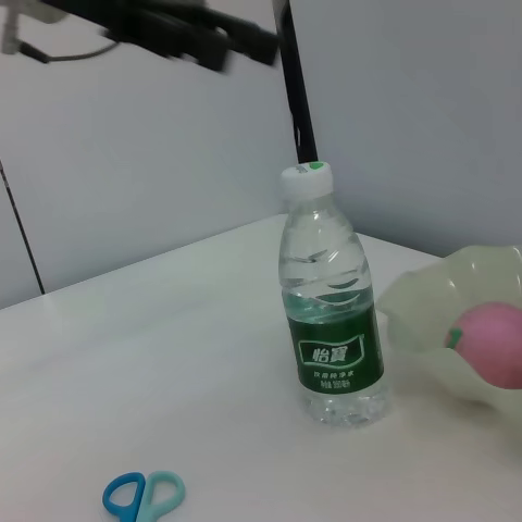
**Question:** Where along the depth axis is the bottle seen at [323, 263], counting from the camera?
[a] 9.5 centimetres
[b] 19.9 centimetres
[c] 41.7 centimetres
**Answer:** [c] 41.7 centimetres

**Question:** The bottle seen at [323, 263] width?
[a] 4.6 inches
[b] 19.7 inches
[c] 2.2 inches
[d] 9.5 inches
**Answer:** [c] 2.2 inches

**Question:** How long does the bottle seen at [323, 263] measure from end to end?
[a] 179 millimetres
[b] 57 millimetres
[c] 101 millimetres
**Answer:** [a] 179 millimetres

